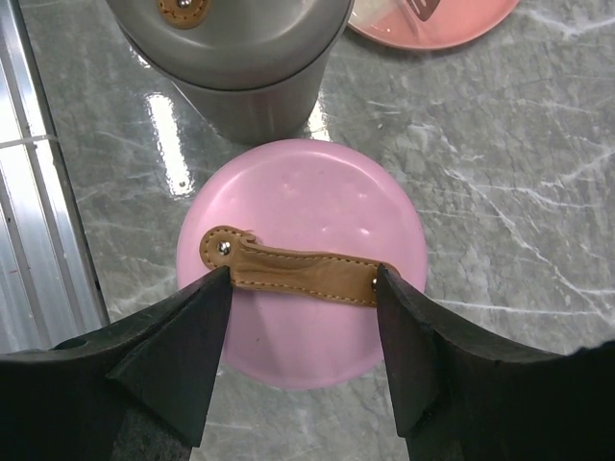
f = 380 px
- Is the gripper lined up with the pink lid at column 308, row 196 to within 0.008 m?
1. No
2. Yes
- 1
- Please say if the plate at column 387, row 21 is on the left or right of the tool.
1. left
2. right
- 2
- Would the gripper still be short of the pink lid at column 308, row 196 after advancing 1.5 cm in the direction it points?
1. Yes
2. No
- 1
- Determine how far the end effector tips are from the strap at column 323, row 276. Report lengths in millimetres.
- 9 mm
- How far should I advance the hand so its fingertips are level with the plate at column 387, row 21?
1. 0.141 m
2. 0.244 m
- 2
